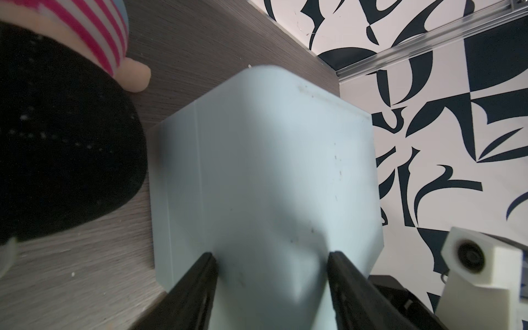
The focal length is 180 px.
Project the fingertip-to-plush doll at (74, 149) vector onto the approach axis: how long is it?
11 mm.
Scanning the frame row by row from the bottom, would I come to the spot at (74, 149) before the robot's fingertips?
No.
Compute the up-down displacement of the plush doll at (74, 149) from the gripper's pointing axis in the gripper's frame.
Up: 55 mm.
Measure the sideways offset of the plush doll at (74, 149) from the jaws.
Left: 85 mm.
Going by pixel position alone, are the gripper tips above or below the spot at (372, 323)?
Above.
